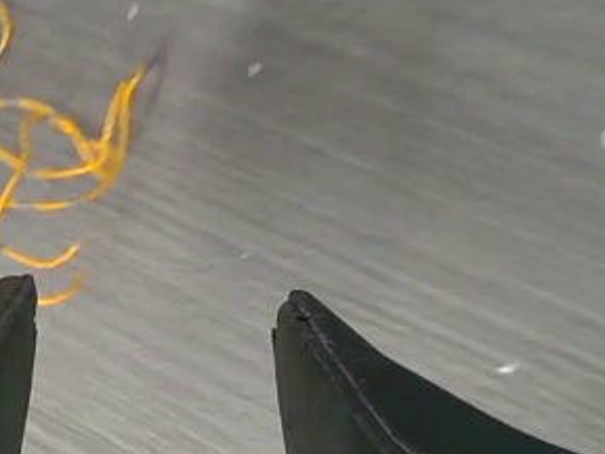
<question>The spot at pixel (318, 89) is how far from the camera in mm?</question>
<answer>197 mm.</answer>
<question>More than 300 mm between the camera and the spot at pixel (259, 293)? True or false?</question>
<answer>False.</answer>
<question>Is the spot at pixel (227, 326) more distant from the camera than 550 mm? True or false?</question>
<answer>False.</answer>
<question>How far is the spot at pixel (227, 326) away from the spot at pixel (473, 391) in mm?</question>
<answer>65 mm.</answer>
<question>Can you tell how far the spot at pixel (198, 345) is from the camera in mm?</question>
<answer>234 mm.</answer>
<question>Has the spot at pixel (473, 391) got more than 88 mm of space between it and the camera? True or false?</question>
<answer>True.</answer>
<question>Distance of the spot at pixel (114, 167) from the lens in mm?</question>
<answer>220 mm.</answer>
